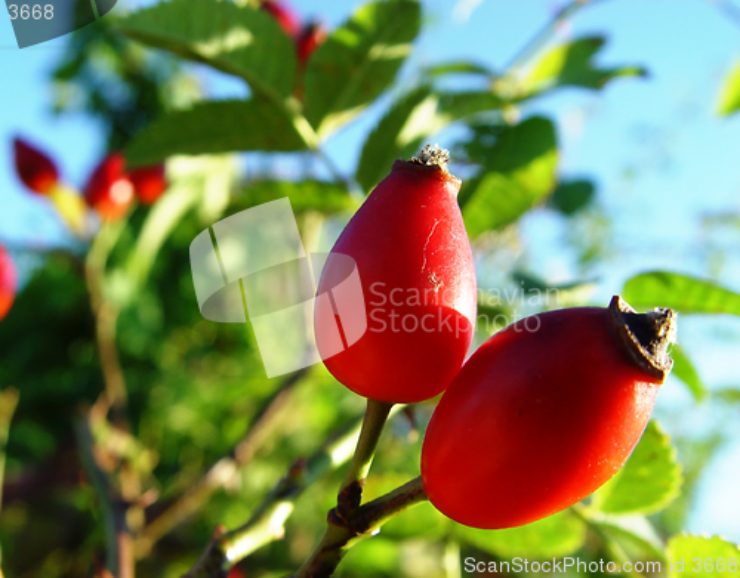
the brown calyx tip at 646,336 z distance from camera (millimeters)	71
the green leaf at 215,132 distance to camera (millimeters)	119
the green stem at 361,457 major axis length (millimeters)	11
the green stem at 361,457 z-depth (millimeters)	80
